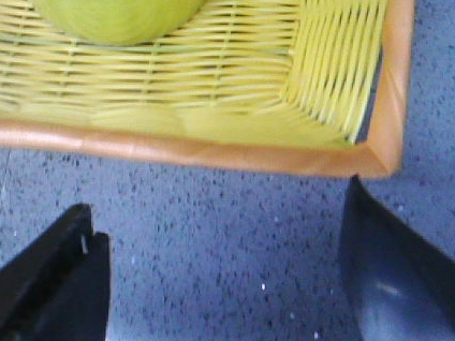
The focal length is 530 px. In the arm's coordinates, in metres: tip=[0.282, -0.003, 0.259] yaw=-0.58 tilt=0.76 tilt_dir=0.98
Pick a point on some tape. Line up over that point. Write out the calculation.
Tape: at (131, 2)
Where the gripper would land: (219, 283)
Gap right in the picture ≈ -0.039 m
Gap up in the picture ≈ 0.120 m
Picture right, in the arm's axes = (cos(yaw), sin(yaw)) = (cos(-0.58), sin(-0.58)) = (0.836, -0.548)
Picture up, in the arm's axes = (-sin(yaw), cos(yaw)) = (0.548, 0.836)
Move = gap right × picture right + gap up × picture up = -0.039 × (0.836, -0.548) + 0.120 × (0.548, 0.836) = (0.033, 0.122) m
Target = tip + move = (0.282, -0.003) + (0.033, 0.122) = (0.315, 0.119) m
Length of the move = √(0.033² + 0.122²) = 0.126 m
Lined up to begin with (within 0.02 m)? 0.126 ≥ 0.02, so no
